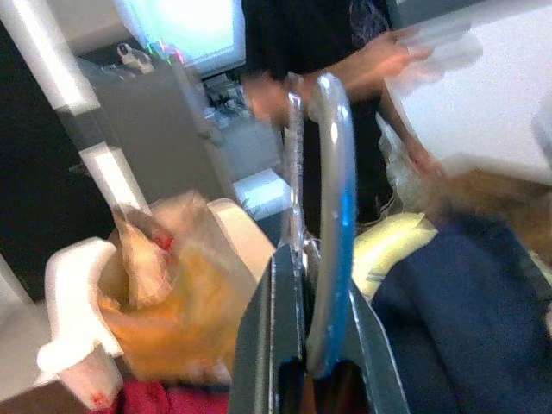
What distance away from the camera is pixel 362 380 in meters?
0.063

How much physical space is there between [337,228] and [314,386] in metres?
0.035

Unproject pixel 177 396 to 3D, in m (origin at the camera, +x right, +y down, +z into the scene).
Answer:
(-0.113, 0.213, 0.395)

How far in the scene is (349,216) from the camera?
5.9cm

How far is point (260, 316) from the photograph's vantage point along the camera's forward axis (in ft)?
0.242

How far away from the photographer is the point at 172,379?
0.402 meters

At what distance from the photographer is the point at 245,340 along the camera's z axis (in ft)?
0.232

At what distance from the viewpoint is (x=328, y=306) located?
0.062 meters

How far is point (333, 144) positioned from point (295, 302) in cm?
3.6

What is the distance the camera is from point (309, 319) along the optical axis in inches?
3.16

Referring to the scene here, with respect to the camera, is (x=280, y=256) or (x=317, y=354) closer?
(x=317, y=354)

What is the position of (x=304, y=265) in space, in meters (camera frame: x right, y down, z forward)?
(0.007, 0.015, 0.090)

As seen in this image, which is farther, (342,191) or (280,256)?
(280,256)

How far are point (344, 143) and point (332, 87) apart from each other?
0.042 feet

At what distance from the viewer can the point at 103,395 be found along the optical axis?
0.401 metres

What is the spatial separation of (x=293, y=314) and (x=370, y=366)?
1.8cm

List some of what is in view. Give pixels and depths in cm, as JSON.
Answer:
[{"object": "hook", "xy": [332, 197], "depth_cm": 5.9}]
